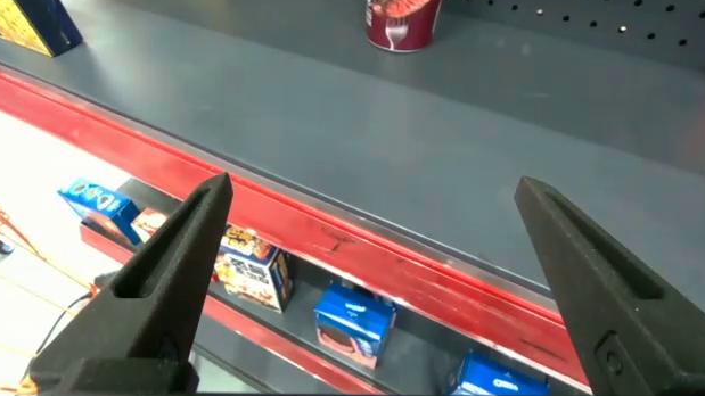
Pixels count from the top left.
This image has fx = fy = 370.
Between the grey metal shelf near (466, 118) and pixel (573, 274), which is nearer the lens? pixel (573, 274)
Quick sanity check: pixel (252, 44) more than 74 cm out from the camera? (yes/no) no
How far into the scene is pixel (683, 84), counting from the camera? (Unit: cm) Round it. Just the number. 37
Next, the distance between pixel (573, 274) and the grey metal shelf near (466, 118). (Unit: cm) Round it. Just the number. 25
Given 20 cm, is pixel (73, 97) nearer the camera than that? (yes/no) no
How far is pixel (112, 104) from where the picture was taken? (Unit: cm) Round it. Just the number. 31
